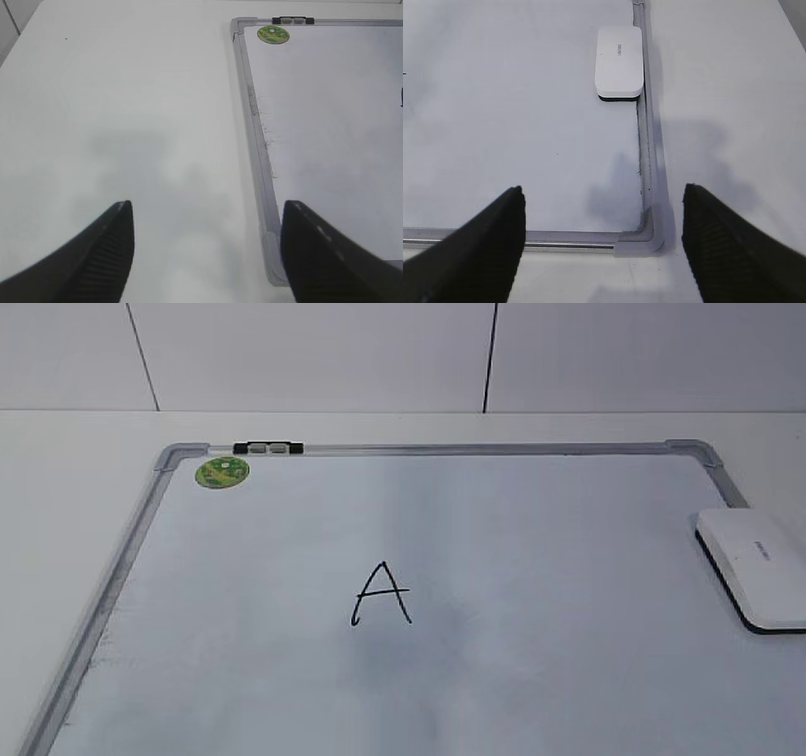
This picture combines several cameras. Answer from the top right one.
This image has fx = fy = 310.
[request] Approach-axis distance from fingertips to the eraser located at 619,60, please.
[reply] The eraser located at 619,60 is 30.9 cm ahead.
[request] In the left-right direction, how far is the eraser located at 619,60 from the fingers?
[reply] Looks like 2.7 cm right.
